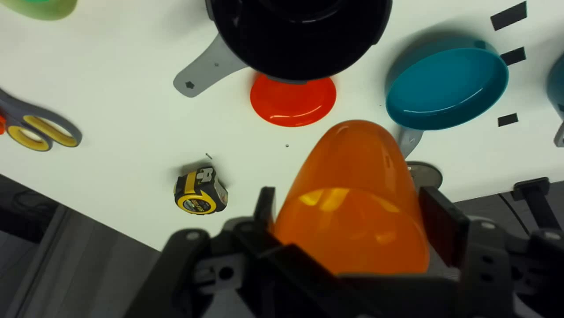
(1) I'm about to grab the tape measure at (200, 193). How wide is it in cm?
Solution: About 7.5 centimeters
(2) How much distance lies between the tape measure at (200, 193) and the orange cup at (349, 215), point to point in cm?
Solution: About 32.3 centimeters
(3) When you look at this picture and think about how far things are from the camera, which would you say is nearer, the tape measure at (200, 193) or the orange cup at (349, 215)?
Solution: The orange cup
